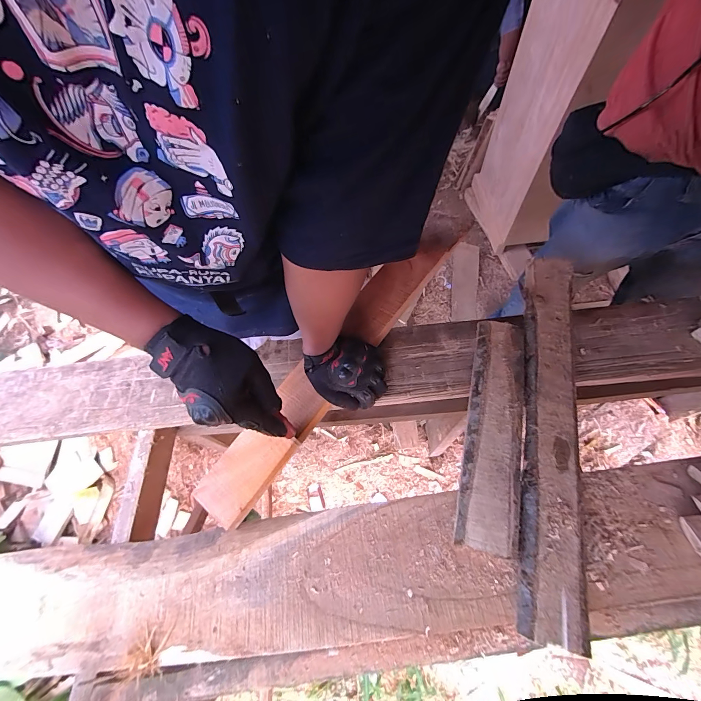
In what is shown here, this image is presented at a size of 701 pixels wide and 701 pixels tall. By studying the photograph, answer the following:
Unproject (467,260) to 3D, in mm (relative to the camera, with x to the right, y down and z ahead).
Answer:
(538, -410, 1481)

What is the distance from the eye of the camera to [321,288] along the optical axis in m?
0.358

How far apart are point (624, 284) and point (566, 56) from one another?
0.658 m

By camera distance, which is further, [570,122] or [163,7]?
[570,122]

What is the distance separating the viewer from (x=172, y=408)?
0.616 m

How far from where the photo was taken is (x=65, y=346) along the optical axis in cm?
147.8

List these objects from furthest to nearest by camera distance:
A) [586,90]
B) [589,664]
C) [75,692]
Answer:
1. [589,664]
2. [586,90]
3. [75,692]

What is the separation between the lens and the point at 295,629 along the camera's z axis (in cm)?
45.3

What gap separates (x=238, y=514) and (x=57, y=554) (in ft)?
1.087

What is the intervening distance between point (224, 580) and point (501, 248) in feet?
4.828

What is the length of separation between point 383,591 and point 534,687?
1356 mm

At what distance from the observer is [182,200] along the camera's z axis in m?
0.238

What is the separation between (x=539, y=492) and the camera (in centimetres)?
48.3

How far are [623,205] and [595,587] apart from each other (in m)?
0.654

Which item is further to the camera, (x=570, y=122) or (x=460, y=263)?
(x=460, y=263)

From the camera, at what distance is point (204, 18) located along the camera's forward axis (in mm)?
134

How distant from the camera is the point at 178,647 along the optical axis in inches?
17.99

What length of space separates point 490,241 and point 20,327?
2.352 m

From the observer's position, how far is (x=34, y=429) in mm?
617

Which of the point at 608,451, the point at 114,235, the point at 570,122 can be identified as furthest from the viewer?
the point at 608,451

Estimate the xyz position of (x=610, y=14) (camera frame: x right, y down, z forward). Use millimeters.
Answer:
(600, -778, 747)

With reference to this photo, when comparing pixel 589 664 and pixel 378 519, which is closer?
pixel 378 519

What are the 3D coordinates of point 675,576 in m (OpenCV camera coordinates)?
(0.435, 0.302, 0.432)
